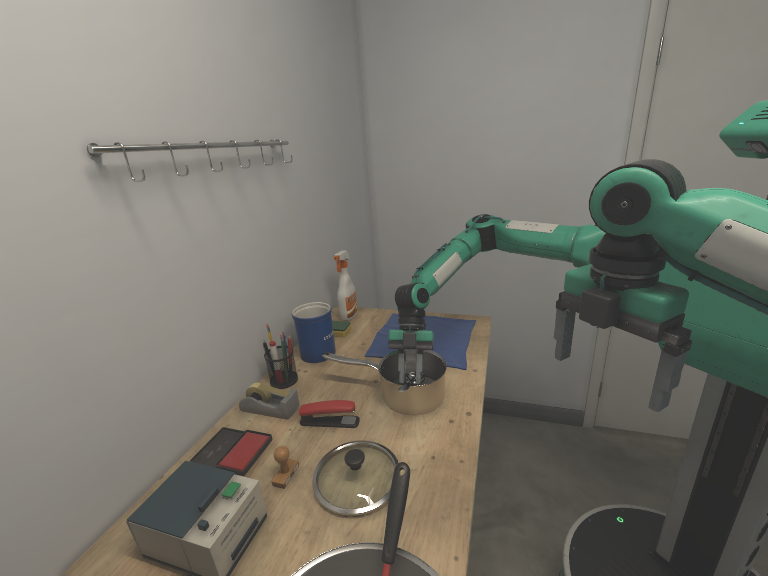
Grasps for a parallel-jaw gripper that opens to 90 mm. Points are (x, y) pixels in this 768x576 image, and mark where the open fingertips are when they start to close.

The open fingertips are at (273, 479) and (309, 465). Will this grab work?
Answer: No

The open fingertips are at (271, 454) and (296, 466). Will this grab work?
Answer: Yes

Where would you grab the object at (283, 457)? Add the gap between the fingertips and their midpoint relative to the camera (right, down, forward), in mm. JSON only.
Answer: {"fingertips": [[271, 468], [294, 454]], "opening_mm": 51, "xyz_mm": [-206, 353, 751]}

